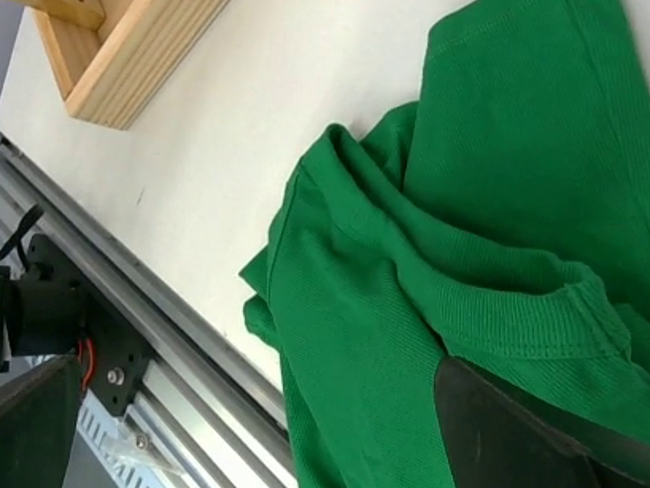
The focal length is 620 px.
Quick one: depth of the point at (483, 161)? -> 12.0 inches
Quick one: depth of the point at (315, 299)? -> 12.6 inches
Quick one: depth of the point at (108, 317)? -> 19.0 inches
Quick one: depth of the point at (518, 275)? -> 10.2 inches
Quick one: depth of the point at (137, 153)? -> 19.4 inches
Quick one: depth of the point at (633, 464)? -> 3.3 inches
